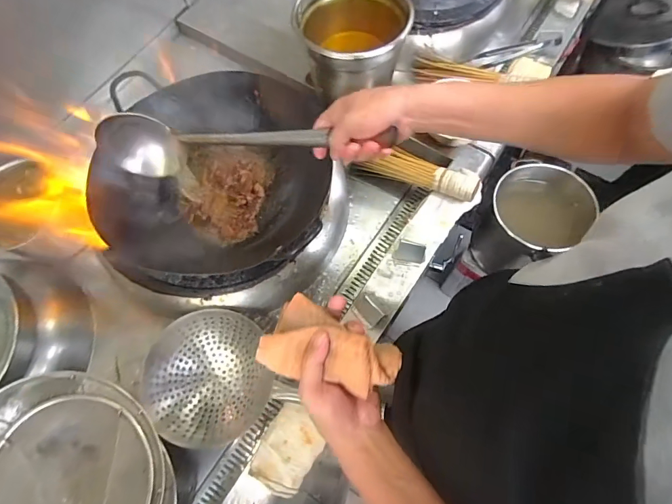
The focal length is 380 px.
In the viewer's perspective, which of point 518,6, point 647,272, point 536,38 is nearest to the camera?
point 647,272

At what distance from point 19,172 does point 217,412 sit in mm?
650

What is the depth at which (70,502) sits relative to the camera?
21.92 inches

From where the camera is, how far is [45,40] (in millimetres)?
901

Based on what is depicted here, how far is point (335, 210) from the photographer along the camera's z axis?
0.926 meters

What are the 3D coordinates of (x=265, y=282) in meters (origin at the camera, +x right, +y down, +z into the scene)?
(-0.134, 0.059, 0.735)

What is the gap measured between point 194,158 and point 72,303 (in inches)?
16.48

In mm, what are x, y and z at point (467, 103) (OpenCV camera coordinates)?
(146, -165, 426)

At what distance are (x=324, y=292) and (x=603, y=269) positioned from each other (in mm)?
600

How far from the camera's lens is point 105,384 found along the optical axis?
550 mm

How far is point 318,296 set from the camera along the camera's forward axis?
805mm

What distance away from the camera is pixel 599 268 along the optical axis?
0.255 metres

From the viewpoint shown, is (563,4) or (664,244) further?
(563,4)

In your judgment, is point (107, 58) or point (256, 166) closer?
point (256, 166)

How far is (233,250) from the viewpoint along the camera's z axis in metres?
0.696

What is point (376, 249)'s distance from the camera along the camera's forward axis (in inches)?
33.06

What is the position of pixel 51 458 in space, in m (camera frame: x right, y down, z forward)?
(-0.421, 0.306, 0.571)

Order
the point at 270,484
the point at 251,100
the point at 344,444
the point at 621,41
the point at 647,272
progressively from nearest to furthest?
the point at 647,272
the point at 344,444
the point at 270,484
the point at 251,100
the point at 621,41

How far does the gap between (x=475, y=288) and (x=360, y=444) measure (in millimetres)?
236

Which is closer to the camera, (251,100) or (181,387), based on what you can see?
(181,387)

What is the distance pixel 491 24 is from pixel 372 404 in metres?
1.109

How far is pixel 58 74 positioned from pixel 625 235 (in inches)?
47.21

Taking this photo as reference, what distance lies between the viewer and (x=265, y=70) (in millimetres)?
968
